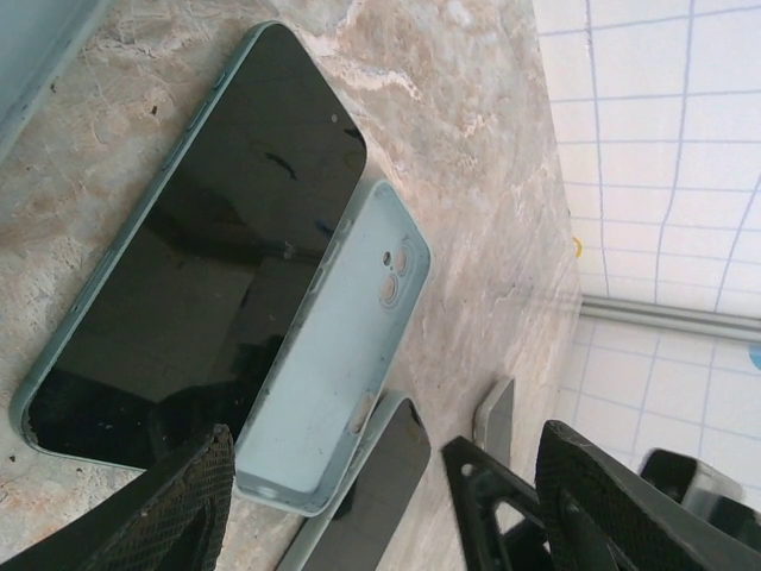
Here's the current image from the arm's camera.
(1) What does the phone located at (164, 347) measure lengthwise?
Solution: 0.145 m
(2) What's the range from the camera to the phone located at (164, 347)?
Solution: 0.137 m
